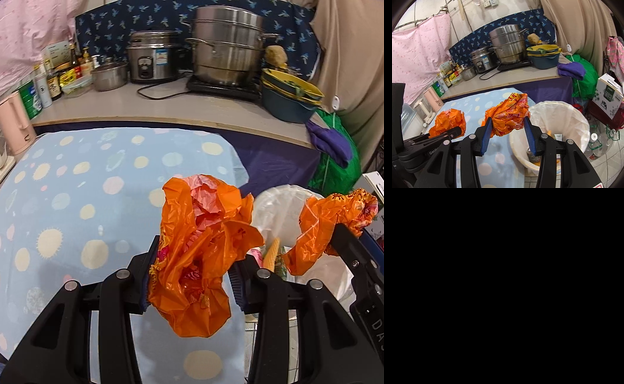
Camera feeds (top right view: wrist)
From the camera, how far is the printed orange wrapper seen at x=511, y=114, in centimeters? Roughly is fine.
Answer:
Approximately 11cm.
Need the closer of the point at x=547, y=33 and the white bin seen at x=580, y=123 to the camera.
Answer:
The closer one is the white bin seen at x=580, y=123.
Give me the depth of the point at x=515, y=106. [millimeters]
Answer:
That's 113mm.
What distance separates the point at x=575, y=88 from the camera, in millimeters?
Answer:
Somewhere near 550mm.
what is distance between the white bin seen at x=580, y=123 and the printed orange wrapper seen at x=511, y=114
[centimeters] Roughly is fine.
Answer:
Looks like 25cm.
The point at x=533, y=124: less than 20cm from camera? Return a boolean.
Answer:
false
